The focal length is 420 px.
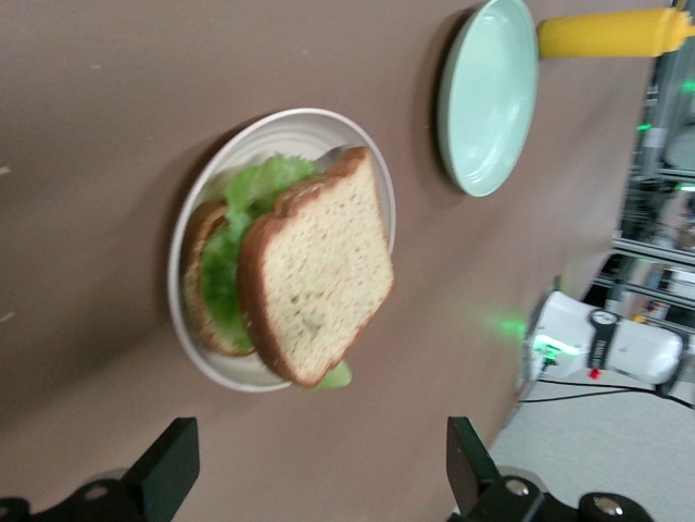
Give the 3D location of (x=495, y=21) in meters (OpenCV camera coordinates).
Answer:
(0.148, -0.249, 0.426)

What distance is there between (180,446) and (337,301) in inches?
5.52

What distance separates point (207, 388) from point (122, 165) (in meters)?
0.161

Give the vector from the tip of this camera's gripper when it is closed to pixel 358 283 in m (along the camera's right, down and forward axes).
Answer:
(0.015, -0.051, 0.110)

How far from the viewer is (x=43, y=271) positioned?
7.98 inches

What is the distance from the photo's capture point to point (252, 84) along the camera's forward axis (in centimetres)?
26.0

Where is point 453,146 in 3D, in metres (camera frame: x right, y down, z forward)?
(0.100, -0.117, 0.412)

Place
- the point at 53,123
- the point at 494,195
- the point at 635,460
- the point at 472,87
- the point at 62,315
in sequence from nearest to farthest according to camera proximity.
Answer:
the point at 53,123 < the point at 62,315 < the point at 472,87 < the point at 494,195 < the point at 635,460

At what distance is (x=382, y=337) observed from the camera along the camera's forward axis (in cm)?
45.5

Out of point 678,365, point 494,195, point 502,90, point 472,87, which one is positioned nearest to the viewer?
point 472,87

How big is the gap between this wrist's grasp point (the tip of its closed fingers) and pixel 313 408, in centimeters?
24.3

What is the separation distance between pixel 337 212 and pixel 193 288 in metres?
0.095

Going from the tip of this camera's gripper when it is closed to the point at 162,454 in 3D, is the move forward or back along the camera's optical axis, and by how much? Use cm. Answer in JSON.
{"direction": "back", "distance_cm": 4.2}

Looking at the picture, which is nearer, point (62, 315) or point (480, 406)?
point (62, 315)

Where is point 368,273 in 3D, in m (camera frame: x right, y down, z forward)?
(0.012, 0.005, 0.279)

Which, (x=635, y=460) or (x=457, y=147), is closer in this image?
(x=457, y=147)

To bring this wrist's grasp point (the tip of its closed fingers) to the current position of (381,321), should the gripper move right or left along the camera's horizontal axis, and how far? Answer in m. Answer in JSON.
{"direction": "right", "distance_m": 0.043}

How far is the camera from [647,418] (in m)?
1.159

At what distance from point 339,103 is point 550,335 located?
764mm

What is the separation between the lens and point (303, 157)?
299 mm

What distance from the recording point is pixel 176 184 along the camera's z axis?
0.792 feet

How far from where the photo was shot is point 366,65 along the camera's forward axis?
32.9cm

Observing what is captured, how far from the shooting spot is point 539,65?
575mm

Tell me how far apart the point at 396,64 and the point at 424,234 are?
6.98 inches

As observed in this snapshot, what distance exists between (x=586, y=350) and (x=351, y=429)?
2.036 feet

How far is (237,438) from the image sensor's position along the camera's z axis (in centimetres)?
33.1

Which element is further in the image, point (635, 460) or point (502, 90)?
point (635, 460)
